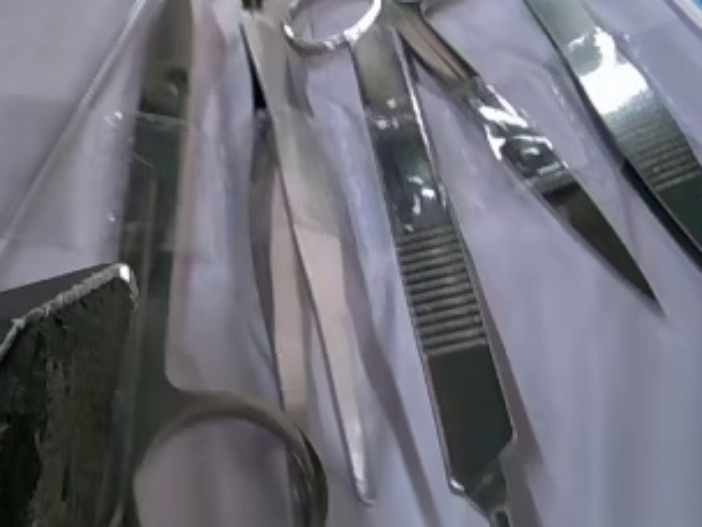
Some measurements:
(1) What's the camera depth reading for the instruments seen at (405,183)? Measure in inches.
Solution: 6.2
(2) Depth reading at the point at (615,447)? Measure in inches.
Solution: 4.8
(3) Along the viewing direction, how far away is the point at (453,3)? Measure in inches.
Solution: 7.8
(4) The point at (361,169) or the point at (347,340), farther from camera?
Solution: point at (361,169)
